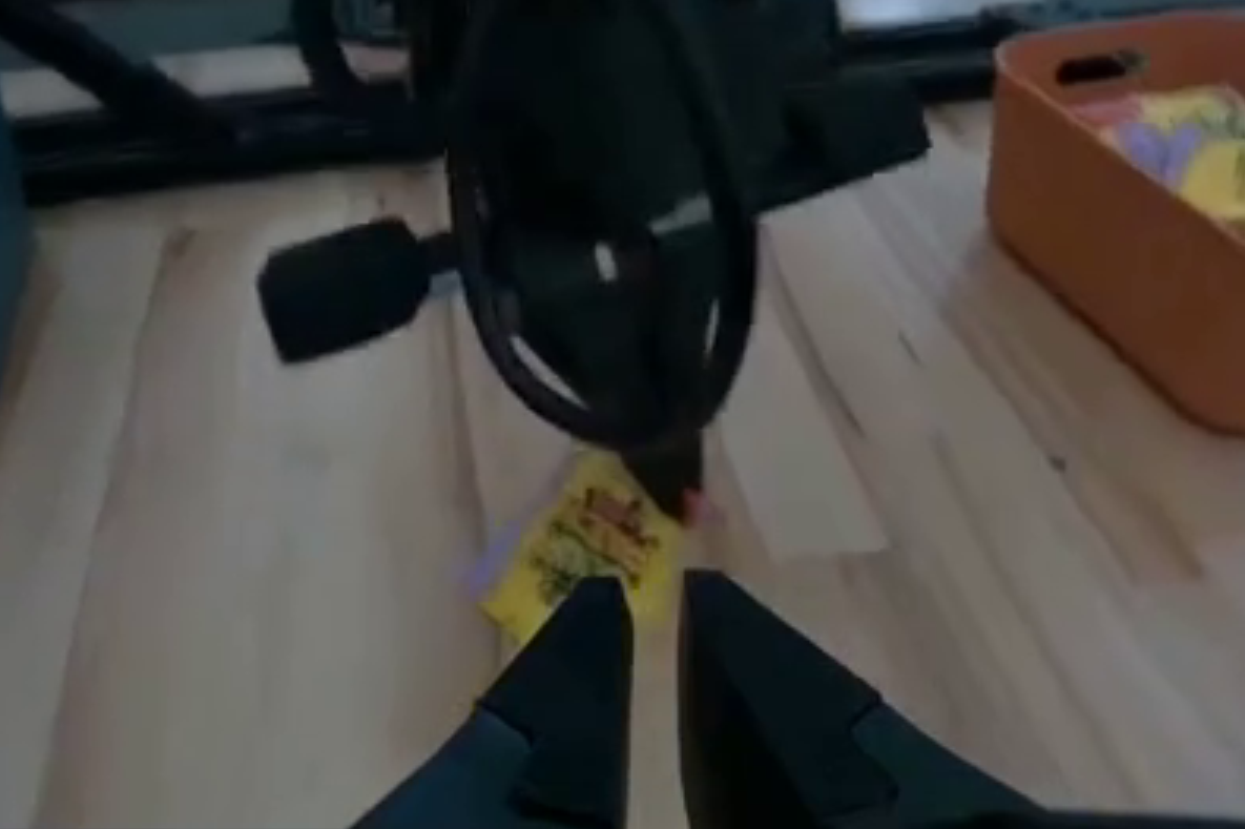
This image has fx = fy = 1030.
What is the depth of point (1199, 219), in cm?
34.0
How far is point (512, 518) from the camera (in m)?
0.361
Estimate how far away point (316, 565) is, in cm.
35.0
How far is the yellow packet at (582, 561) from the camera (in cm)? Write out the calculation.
Real span ≈ 5.1 cm
Edge pixels: (529, 525), (659, 614)
Apparent span = √((659 - 529)² + (614 - 525)²) = 158 px
Depth = focal length × real span / apparent span = 1030 × 5.1 / 158 = 33.2 cm
